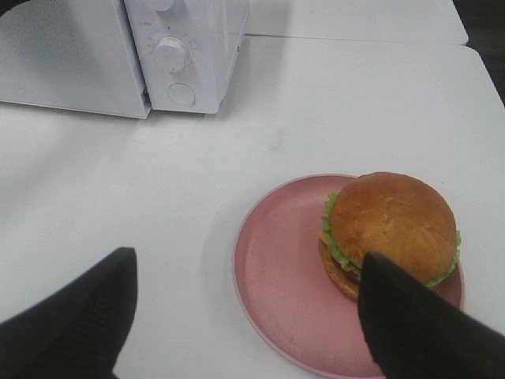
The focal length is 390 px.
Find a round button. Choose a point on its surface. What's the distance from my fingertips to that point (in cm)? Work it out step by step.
Where the fingertips would meet: at (253, 277), depth: about 12.0 cm
Round button: at (181, 94), depth: about 52.0 cm
Forward = object depth - fingertip depth = 52.0 - 12.0 = 40.0 cm
Right of the fingertips: about -9.4 cm
Down from the fingertips: about -13.7 cm
Distance = sqrt(forward^2 + right^2 + down^2) = sqrt(40.0^2 + (-9.4)^2 + (-13.7)^2) = 43.3 cm
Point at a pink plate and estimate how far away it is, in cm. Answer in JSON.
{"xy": [293, 305], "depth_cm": 36.3}
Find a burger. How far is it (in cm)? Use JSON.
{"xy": [388, 213], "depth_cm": 31.1}
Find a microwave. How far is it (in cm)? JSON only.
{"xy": [129, 58], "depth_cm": 48.8}
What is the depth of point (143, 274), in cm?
39.6
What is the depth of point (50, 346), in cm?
6.7
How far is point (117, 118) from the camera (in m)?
0.561
